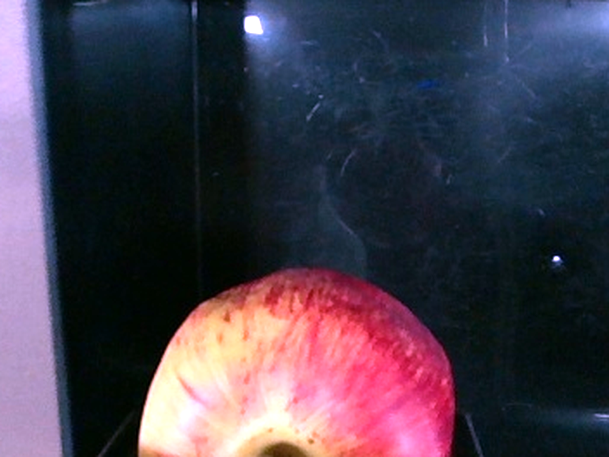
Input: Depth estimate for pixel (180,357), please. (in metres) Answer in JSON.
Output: {"result_m": 0.136}
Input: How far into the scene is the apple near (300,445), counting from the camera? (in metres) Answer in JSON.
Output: {"result_m": 0.128}
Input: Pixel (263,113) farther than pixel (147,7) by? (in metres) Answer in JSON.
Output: {"result_m": 0.038}
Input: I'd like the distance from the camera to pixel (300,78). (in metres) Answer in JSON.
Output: {"result_m": 0.270}
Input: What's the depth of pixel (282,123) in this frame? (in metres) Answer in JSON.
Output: {"result_m": 0.276}
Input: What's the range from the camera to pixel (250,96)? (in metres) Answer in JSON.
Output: {"result_m": 0.276}
